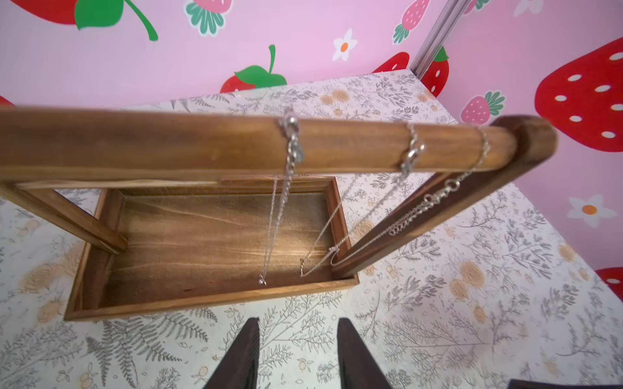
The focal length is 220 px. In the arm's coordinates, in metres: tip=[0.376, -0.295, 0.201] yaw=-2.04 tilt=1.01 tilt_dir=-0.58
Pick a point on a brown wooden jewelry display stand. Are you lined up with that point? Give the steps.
Brown wooden jewelry display stand: at (174, 231)
Where the gripper would land, going straight down: (276, 333)
Gap right in the image ≈ -0.140 m
Gap up in the image ≈ 0.107 m
Image right, in the arm's axes = (cos(yaw), sin(yaw)) = (cos(-2.04), sin(-2.04)) = (-0.452, -0.892)
Image up, in the arm's axes = (-sin(yaw), cos(yaw)) = (0.892, -0.452)
Move = gap right · image right + gap up · image up = -0.140 · (-0.452, -0.892) + 0.107 · (0.892, -0.452) = (0.159, 0.077) m
Goal = tip + move = (0.376, -0.295) + (0.159, 0.077) = (0.535, -0.218) m
Distance to move = √(0.159² + 0.077²) = 0.177 m
Lined up (within 0.02 m)? 0.177 ≥ 0.02, so no
